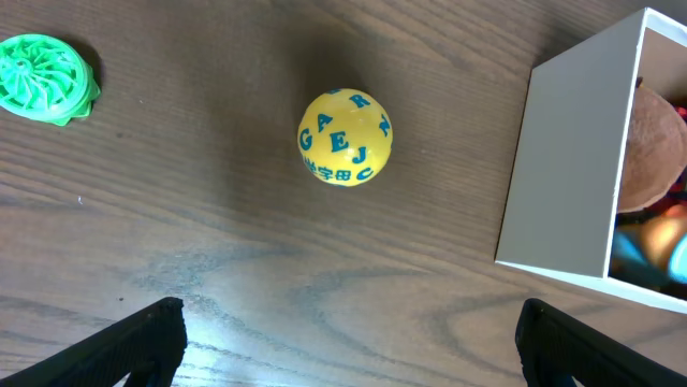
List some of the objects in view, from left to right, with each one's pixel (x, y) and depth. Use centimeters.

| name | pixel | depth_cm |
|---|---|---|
| green plastic object | [43, 77] | 20.8 |
| yellow ball | [345, 137] | 21.3 |
| white box | [560, 211] | 24.9 |
| brown round object | [656, 146] | 25.2 |
| brown round object | [658, 238] | 27.9 |

